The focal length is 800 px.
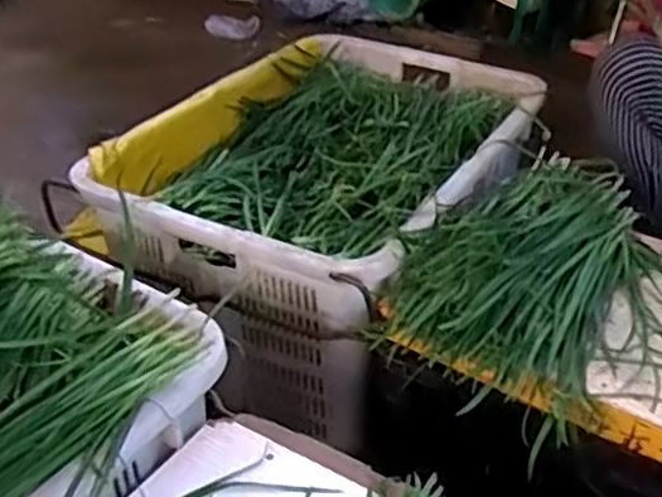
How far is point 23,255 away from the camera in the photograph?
2.722 feet

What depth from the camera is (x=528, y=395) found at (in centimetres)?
77.4

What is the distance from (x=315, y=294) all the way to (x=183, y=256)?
186 mm

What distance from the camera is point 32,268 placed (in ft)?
2.678

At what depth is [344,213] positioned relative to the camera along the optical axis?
1054 millimetres

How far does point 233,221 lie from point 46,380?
344 millimetres

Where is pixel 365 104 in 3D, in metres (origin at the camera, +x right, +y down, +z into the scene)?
(0.057, -0.238, 1.315)

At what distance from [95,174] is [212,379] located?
0.412 m

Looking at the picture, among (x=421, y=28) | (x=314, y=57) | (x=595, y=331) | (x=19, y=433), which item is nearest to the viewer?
(x=19, y=433)

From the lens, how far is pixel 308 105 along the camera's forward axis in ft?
4.295

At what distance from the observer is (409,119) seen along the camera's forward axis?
49.40 inches

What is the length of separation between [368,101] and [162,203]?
1.566 feet

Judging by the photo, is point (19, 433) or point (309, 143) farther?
point (309, 143)

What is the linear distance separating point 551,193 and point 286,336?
0.367 m

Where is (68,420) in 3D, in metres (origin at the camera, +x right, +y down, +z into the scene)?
(-0.207, 0.136, 0.648)

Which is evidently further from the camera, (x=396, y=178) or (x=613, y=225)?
(x=396, y=178)

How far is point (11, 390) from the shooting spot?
715mm

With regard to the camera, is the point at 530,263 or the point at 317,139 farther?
the point at 317,139

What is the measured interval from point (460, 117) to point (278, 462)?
677 mm

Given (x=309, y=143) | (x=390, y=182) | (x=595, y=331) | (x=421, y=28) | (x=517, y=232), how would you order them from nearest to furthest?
(x=595, y=331)
(x=517, y=232)
(x=390, y=182)
(x=309, y=143)
(x=421, y=28)

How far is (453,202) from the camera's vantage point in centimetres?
98.6

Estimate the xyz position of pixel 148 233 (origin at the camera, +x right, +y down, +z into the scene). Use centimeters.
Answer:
(-21.9, -1.8, 98.0)

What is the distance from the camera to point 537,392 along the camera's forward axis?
770mm
